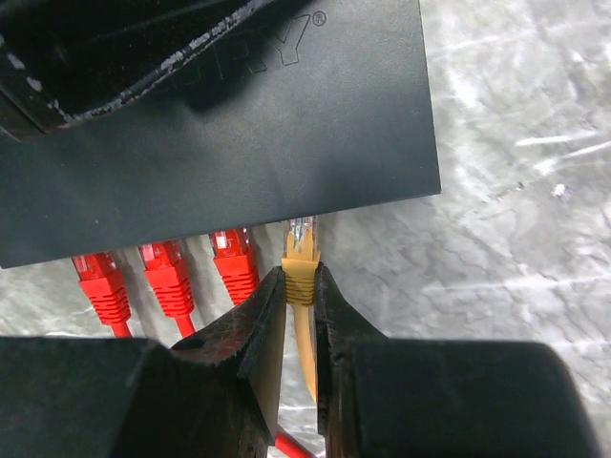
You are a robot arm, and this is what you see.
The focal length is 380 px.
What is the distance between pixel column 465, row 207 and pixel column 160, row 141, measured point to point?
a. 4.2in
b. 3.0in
a. 4.2in
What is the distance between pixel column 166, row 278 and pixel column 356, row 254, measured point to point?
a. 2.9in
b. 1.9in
a. 2.9in
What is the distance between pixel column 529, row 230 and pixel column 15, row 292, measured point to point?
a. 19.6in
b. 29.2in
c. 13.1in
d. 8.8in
d. 8.8in
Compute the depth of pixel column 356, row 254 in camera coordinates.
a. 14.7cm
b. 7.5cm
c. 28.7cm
a. 14.7cm
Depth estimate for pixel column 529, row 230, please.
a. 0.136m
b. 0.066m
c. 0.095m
a. 0.136m
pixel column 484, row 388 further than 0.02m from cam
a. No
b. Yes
b. Yes
